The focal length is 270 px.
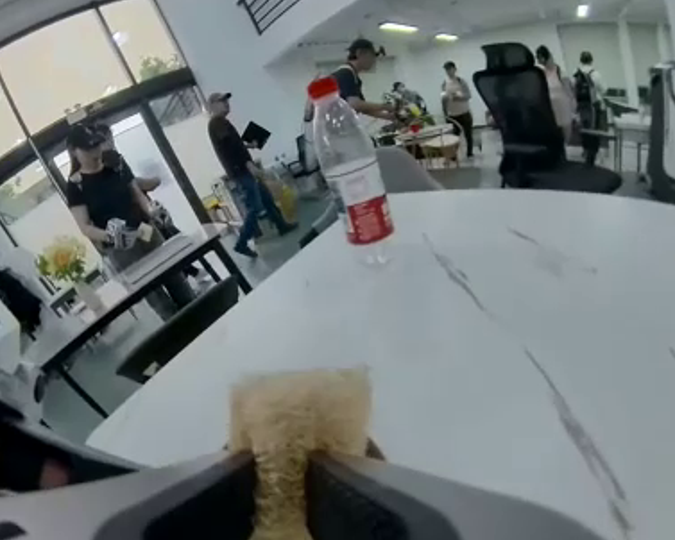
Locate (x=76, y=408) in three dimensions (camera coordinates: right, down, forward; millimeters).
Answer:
(-2251, 1143, 1468)

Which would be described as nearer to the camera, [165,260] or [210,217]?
[165,260]

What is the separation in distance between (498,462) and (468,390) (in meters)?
0.06

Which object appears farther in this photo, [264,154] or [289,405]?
[264,154]

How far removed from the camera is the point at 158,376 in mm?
296

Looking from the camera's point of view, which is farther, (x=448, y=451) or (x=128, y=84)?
(x=128, y=84)

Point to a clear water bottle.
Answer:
(350,176)

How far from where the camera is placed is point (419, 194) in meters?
0.55

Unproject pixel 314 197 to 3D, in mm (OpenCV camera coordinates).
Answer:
(-336, -1115, 4143)

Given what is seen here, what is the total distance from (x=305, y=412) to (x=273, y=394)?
1.5cm

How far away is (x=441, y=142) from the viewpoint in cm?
255.1

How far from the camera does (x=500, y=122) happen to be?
1386mm

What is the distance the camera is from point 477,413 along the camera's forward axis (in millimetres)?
162

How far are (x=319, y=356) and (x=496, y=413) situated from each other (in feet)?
0.52

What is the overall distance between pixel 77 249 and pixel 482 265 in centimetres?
112.7

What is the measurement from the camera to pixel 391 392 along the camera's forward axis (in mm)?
197

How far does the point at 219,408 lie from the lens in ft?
0.74

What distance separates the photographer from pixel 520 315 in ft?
0.73
